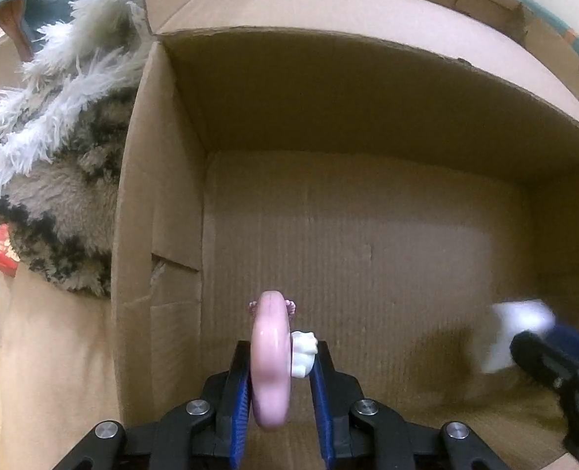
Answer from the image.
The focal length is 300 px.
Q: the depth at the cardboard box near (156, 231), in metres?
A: 0.10
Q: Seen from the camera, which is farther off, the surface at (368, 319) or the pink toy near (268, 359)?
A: surface at (368, 319)
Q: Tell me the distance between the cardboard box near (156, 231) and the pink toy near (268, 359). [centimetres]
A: 6
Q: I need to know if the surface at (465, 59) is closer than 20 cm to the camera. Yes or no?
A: yes
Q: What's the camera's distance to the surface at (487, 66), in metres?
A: 0.11
